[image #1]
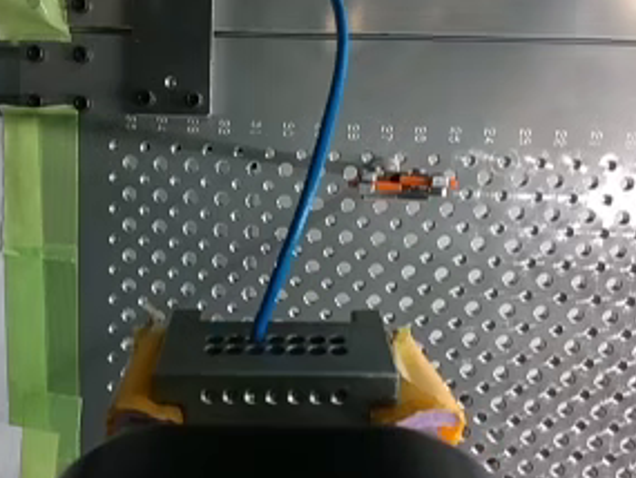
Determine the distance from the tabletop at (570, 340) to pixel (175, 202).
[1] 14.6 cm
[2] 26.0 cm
[2] 26.0 cm
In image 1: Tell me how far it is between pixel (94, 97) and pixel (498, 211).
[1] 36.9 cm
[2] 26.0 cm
[2] 26.0 cm
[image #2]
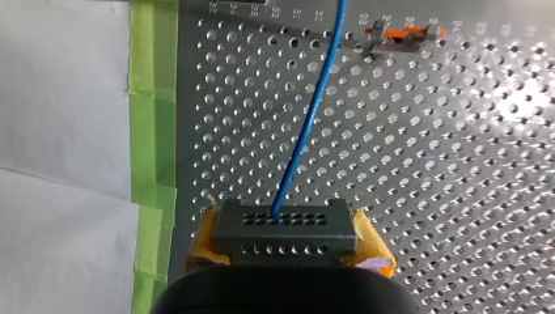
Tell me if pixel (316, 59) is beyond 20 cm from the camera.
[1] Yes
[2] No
[1] Yes
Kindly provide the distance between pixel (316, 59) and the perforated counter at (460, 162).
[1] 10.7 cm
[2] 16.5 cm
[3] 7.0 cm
[2] 16.5 cm
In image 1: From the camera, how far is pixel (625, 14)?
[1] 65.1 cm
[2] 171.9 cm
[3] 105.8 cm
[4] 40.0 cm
[4] 40.0 cm
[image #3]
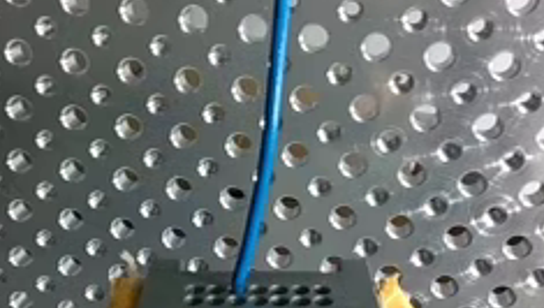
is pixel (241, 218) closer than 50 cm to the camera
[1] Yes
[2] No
[1] Yes
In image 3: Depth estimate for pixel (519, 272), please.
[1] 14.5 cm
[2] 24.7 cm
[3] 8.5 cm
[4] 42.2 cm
[2] 24.7 cm
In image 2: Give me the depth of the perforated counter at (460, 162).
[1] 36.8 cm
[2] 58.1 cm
[1] 36.8 cm
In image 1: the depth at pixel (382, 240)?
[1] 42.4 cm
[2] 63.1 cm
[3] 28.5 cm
[1] 42.4 cm
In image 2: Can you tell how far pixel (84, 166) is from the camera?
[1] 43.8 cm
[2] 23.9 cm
[1] 43.8 cm
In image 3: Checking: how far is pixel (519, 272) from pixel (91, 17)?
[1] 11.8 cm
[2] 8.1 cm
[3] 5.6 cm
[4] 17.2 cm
[4] 17.2 cm
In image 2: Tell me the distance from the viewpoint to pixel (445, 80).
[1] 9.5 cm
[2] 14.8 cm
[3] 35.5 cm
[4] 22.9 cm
[3] 35.5 cm
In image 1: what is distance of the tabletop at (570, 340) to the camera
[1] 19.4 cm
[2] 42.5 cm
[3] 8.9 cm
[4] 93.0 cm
[2] 42.5 cm
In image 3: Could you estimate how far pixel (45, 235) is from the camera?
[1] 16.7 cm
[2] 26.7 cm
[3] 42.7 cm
[2] 26.7 cm
